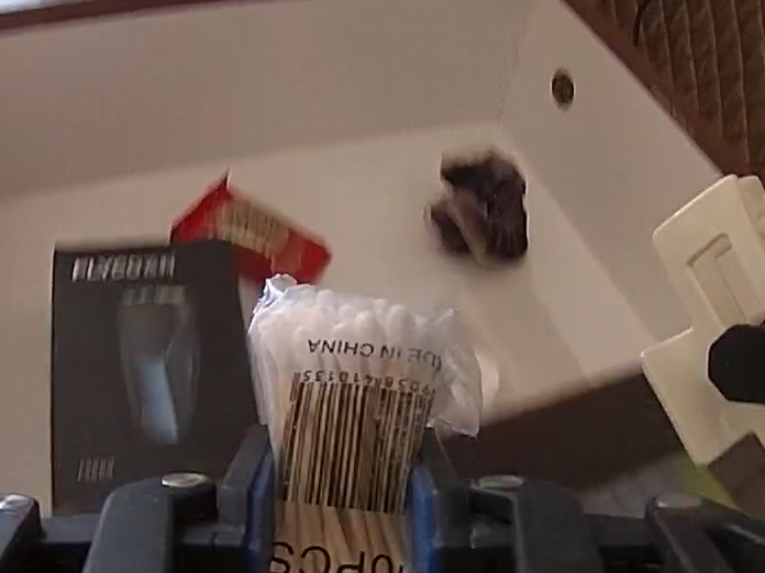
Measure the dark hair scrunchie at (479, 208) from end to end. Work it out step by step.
Real span ~ 5.7 cm
Edge pixels: (478, 153), (478, 261)
Span in the image = 261 - 153 = 108 px
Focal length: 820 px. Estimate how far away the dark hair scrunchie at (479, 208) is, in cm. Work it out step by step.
Depth = focal length * real span / span in the image = 820 * 5.7 / 108 = 43.3 cm
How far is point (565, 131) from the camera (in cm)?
45.8
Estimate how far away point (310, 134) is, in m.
0.468
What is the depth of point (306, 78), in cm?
43.6
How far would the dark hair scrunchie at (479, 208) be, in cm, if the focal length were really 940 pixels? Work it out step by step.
Depth = focal length * real span / span in the image = 940 * 5.7 / 108 = 49.6 cm
